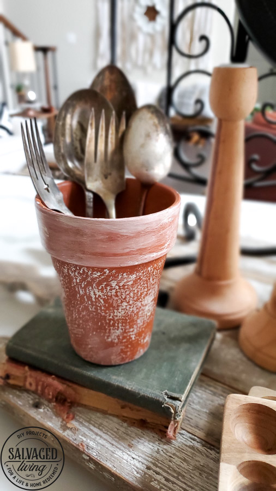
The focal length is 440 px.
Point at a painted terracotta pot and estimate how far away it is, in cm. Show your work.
Location: (111, 267)
Edges: (104, 364), (129, 179)
Apparent size = sqrt((129 - 104)**2 + (364 - 179)**2) = 187 px
True size ~ 12.9 cm
Depth = focal length * true size / apparent size = 440 * 12.9 / 187 = 30.4 cm
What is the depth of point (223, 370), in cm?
37.6
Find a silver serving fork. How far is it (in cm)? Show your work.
Location: (105, 161)
Edges: (102, 111), (109, 217)
Apparent size = sqrt((109 - 102)**2 + (217 - 111)**2) = 106 px
True size ~ 8.6 cm
Depth = focal length * true size / apparent size = 440 * 8.6 / 106 = 35.7 cm
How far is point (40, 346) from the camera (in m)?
0.35
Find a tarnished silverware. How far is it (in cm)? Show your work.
Location: (77, 135)
Edges: (83, 89), (86, 214)
Apparent size = sqrt((86 - 83)**2 + (214 - 89)**2) = 125 px
True size ~ 10.0 cm
Depth = focal length * true size / apparent size = 440 * 10.0 / 125 = 35.2 cm
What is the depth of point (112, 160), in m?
0.35
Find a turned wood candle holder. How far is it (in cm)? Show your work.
Location: (222, 209)
Edges: (218, 327), (235, 67)
Apparent size = sqrt((235 - 218)**2 + (327 - 67)**2) = 261 px
True size ~ 25.3 cm
Depth = focal length * true size / apparent size = 440 * 25.3 / 261 = 42.7 cm
